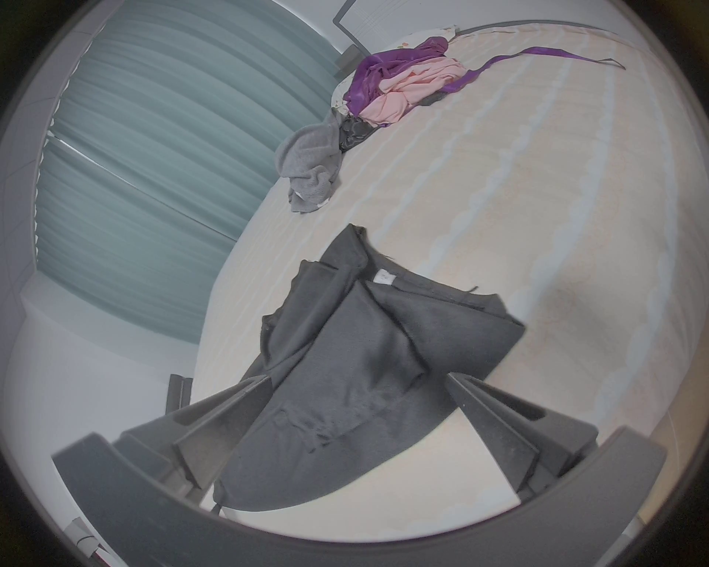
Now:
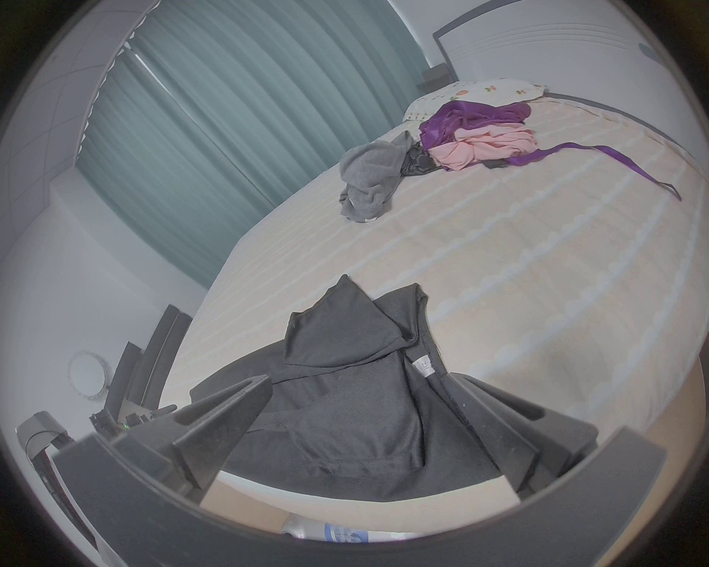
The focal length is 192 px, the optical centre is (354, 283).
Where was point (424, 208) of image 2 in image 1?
[374, 166]
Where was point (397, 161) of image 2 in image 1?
[332, 138]
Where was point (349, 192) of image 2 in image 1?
[293, 185]
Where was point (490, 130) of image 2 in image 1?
[413, 69]
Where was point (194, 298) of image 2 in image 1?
[190, 358]
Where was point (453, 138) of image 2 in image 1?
[380, 92]
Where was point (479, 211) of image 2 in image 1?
[433, 141]
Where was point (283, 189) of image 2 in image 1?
[239, 221]
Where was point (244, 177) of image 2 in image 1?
[198, 222]
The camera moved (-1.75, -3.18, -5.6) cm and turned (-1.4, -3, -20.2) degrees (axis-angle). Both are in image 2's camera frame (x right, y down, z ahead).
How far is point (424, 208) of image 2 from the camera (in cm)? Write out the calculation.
Match in image 1: (374, 166)
Lens distortion: too large to triangulate
Estimated depth ~ 33.0 cm
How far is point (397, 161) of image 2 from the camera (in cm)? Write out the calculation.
Match in image 1: (332, 138)
Lens distortion: too large to triangulate
Estimated depth ~ 42.5 cm
